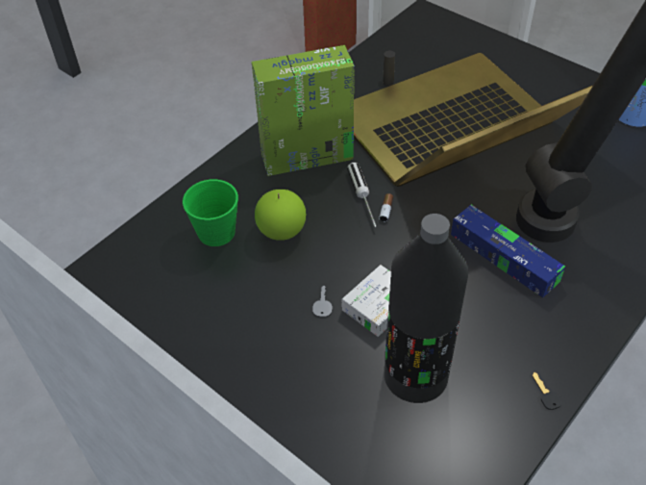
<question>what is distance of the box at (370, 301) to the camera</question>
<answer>Approx. 1.13 meters.</answer>
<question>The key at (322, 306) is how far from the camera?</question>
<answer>Approx. 1.16 meters.</answer>
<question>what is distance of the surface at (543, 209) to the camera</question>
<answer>Approx. 1.21 meters.</answer>
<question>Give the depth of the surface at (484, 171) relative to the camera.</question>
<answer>Approx. 1.34 meters.</answer>
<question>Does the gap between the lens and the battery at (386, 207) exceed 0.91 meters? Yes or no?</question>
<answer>Yes.</answer>
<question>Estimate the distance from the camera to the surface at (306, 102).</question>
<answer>Approx. 1.24 meters.</answer>
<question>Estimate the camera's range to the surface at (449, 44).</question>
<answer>Approx. 1.57 meters.</answer>
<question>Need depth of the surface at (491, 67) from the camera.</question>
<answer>Approx. 1.50 meters.</answer>
